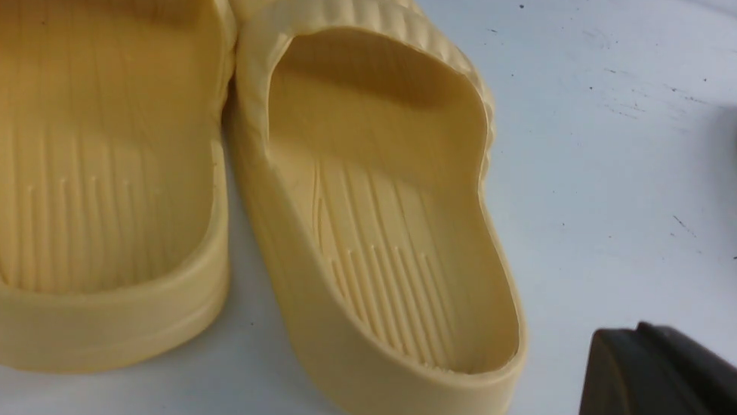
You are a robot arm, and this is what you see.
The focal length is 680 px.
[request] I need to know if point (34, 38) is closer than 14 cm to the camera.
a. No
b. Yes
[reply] a. No
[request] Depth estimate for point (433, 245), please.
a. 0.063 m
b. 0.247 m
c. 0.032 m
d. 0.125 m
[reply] b. 0.247 m
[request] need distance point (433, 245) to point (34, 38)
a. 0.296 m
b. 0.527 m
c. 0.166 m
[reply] c. 0.166 m
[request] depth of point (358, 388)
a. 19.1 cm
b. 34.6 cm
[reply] a. 19.1 cm
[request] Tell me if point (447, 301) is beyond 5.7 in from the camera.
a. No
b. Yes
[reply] b. Yes
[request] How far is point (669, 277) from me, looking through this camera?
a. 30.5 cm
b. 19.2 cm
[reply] a. 30.5 cm
